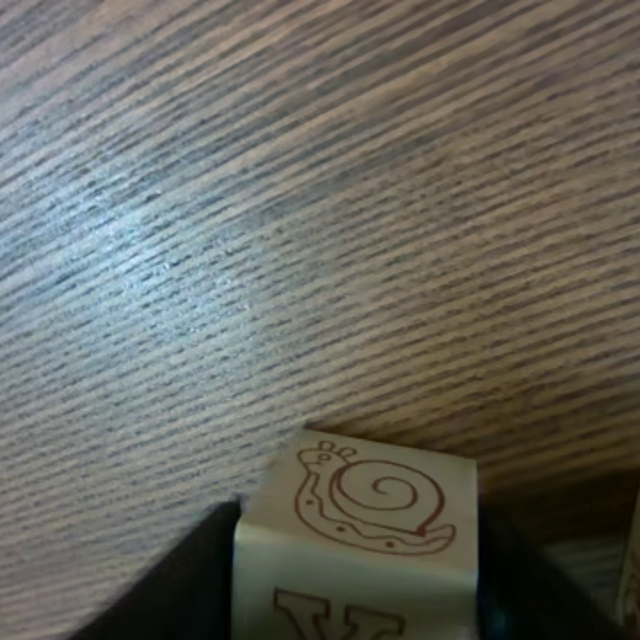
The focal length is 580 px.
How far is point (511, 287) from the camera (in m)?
0.090
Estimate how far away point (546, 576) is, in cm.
6.7
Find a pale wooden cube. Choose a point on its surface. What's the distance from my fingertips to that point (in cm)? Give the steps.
Where the fingertips would meet: at (356, 530), depth ≈ 9.5 cm
Pale wooden cube: at (356, 530), depth ≈ 7.6 cm
Forward = object depth - fingertip depth = 7.6 - 9.5 = -1.9 cm
Right of the fingertips ≈ 0.0 cm
Down from the fingertips ≈ -0.7 cm
Total distance = √(forward² + right² + down²) = √((-1.9)² + 0.0² + (-0.7)²) = 2.0 cm
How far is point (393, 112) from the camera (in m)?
0.088
